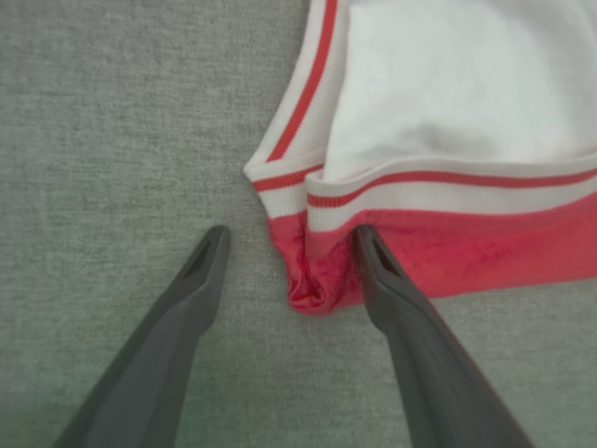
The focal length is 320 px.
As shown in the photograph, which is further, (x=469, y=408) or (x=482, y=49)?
(x=482, y=49)

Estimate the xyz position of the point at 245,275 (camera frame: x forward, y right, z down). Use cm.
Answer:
(9.2, -1.5, 1.5)

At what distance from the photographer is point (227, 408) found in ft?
0.307

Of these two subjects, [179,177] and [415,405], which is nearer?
[415,405]

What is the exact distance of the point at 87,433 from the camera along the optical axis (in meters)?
0.049

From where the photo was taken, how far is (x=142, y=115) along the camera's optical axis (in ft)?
0.279

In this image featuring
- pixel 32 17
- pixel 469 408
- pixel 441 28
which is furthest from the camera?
pixel 441 28

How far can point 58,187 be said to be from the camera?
0.268 ft

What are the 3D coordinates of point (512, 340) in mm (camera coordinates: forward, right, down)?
(109, 71, 39)

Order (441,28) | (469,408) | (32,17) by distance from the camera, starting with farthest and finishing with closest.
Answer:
(441,28) → (32,17) → (469,408)

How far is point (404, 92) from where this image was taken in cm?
10.2

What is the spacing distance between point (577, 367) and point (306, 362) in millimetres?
98

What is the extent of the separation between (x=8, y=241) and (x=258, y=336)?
7.4cm

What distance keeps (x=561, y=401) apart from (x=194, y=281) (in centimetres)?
13.3

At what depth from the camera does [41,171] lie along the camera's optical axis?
0.081 m

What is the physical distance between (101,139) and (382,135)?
8.2 centimetres

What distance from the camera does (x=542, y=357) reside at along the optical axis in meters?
0.112

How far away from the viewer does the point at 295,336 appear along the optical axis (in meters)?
0.096

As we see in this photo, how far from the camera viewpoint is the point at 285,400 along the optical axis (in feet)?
0.317

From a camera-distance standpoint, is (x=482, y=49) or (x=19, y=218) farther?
(x=482, y=49)

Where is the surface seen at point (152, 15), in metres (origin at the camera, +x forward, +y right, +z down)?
(0.085, -0.042, -0.060)

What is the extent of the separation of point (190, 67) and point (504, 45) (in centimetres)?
11.1
